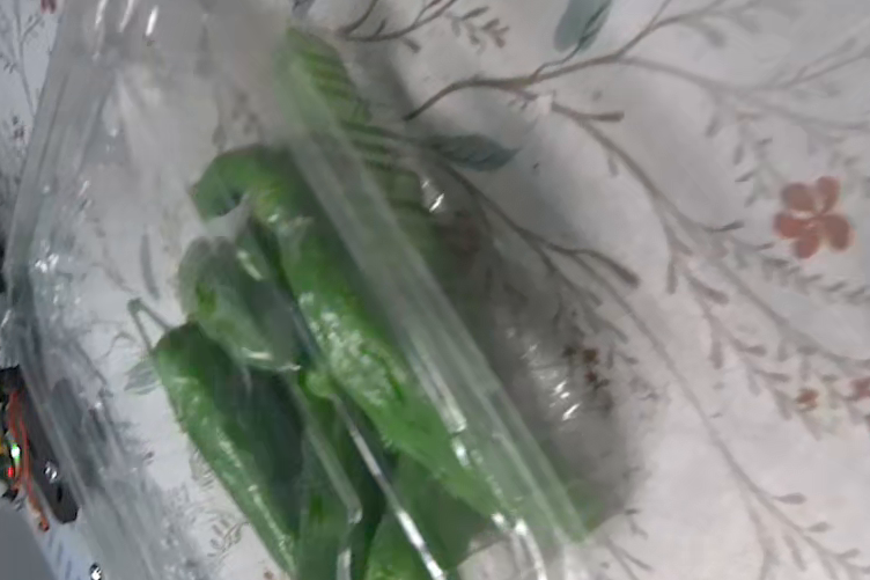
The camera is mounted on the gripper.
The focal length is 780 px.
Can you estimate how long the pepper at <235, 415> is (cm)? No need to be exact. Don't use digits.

Six centimetres

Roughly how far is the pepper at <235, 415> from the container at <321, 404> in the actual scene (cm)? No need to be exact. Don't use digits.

Three centimetres

